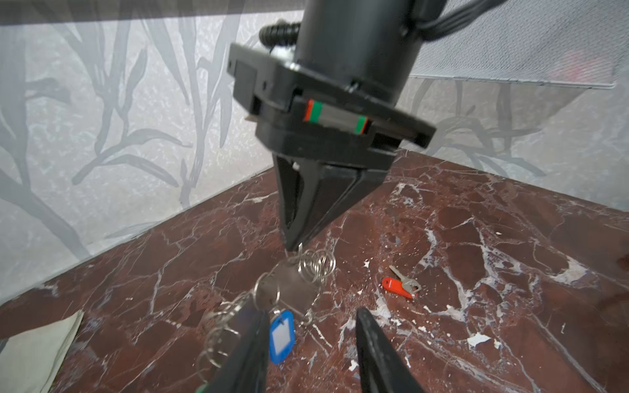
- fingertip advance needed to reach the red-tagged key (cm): 17.6
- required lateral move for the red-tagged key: right
